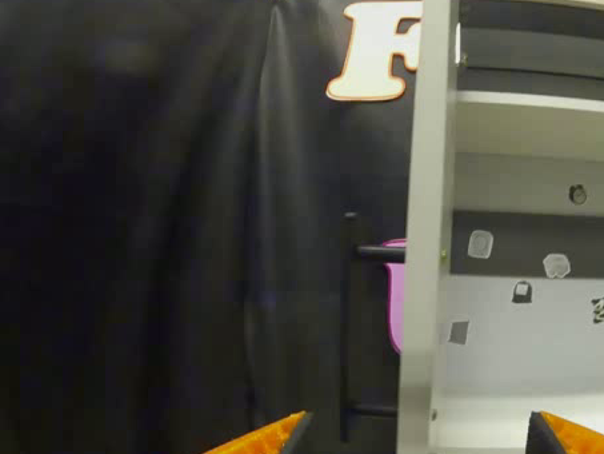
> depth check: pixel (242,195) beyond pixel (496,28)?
yes
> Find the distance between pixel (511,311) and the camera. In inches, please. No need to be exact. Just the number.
26
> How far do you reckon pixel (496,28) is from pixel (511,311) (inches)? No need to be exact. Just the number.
21
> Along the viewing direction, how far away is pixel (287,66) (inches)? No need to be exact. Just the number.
39
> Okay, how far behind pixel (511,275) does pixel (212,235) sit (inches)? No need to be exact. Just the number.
8
